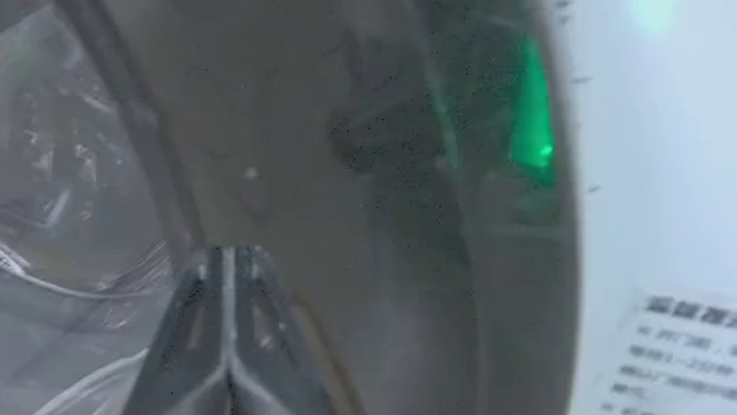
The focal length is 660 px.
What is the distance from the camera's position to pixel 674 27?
0.117 metres

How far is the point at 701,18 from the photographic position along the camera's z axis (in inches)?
4.57

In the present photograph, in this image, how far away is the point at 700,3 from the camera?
0.379 ft

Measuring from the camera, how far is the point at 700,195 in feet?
0.424

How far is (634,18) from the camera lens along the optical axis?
0.116 metres

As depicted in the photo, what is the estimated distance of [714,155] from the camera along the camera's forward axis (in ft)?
0.412
